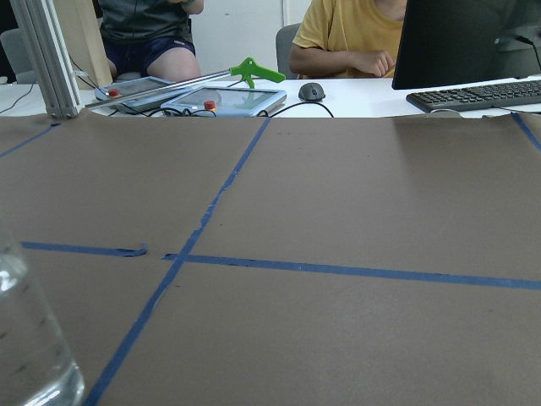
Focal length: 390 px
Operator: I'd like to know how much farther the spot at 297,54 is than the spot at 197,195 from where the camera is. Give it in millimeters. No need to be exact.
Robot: about 958 mm
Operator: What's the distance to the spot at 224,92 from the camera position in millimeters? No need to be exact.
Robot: about 1164 mm
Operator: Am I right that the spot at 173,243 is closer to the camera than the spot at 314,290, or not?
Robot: no
